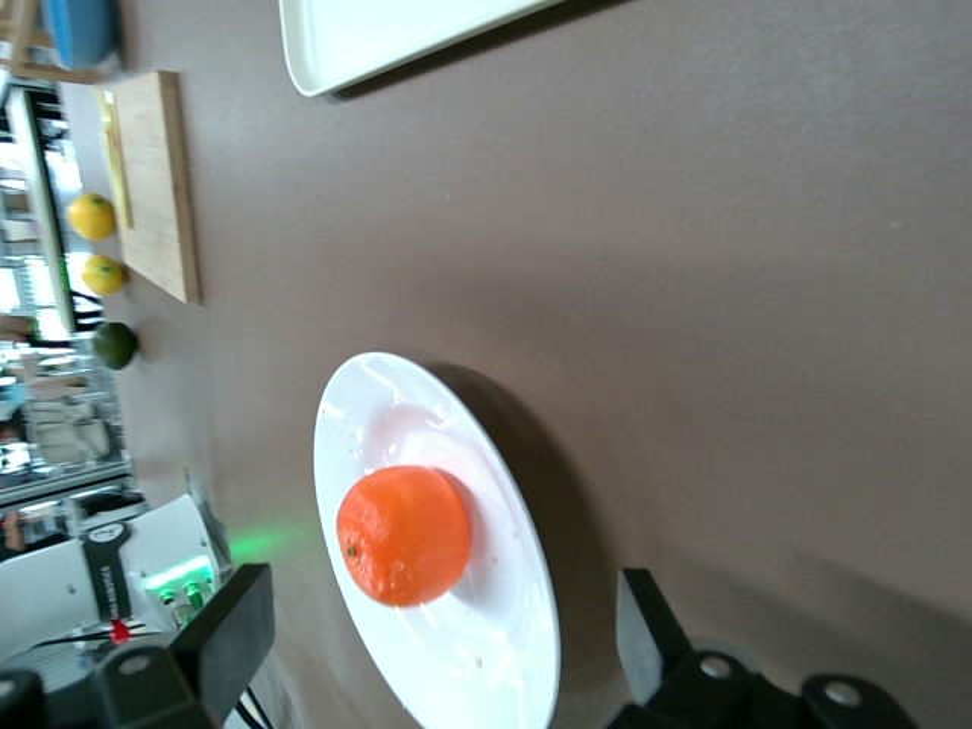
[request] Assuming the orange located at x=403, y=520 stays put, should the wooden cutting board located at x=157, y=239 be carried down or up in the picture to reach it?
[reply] down
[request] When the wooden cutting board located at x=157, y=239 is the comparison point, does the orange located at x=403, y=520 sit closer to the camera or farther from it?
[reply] closer
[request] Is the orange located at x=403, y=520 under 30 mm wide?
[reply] no
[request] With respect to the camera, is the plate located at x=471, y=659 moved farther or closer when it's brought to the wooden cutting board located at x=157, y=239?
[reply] farther
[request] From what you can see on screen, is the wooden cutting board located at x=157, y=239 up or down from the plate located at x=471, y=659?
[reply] up
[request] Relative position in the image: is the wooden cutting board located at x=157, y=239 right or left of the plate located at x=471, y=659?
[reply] left
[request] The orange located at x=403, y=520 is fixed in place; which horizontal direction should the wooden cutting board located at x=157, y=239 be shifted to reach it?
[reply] right
